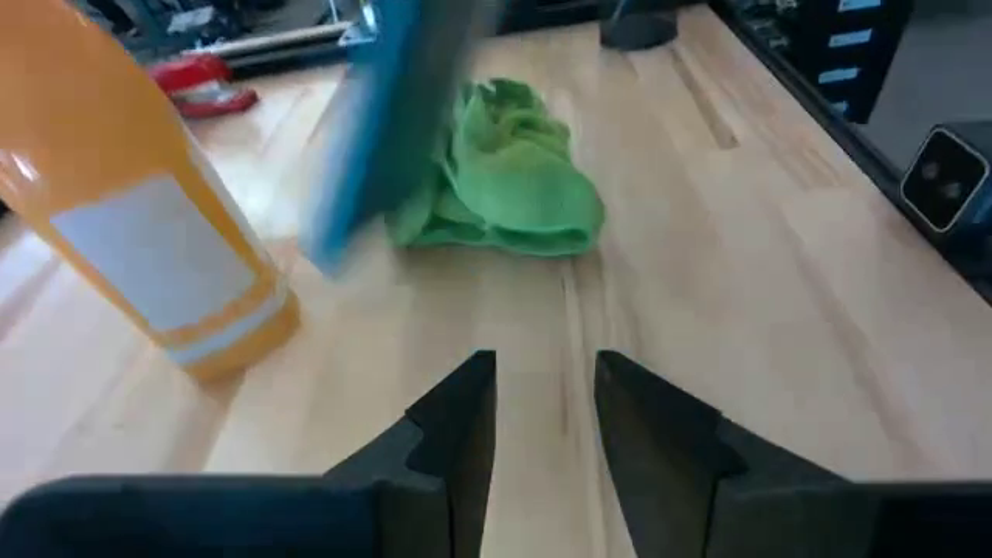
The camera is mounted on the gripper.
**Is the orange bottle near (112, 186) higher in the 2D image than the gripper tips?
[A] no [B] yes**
[B]

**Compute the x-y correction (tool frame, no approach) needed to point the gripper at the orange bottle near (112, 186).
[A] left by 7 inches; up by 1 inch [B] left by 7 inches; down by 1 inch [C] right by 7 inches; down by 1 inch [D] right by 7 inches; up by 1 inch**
[A]

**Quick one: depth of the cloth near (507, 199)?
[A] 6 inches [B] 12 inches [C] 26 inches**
[B]

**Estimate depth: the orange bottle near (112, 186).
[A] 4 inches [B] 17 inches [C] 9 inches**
[C]

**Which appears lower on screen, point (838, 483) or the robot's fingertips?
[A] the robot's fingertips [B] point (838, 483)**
[B]

